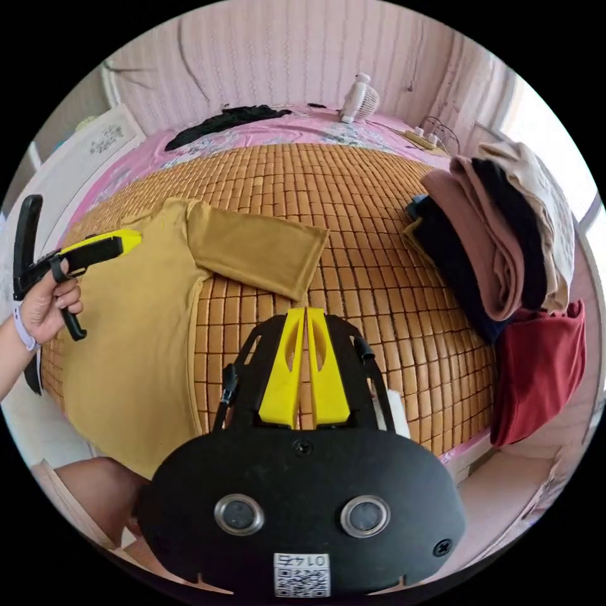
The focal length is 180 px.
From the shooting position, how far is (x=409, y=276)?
29.1 cm

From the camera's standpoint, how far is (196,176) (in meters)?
0.403

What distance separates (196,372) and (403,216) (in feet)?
1.727

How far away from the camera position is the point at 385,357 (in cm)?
24.4

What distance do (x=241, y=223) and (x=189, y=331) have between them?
230mm

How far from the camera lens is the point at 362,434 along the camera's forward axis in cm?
4.6

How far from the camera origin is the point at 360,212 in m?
0.344

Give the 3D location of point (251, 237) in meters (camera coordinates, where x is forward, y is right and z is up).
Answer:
(0.310, -0.096, 0.136)

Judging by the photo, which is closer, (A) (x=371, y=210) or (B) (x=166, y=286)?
(B) (x=166, y=286)

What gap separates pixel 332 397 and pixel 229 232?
0.351 meters

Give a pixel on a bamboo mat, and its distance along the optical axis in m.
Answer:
(354, 208), 0.347 m

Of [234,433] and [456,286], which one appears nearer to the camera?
[234,433]

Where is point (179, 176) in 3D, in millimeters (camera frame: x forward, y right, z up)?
(416, -422, 455)

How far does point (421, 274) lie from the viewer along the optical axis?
29.3 cm

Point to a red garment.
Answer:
[536,372]

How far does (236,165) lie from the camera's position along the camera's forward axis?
1.359 ft

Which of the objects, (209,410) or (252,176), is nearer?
(209,410)

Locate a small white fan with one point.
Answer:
(358, 98)

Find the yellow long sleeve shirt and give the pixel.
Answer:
[132, 328]

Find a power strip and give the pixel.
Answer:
(426, 137)

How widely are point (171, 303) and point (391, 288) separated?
386mm

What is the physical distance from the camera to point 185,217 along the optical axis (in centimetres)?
33.8
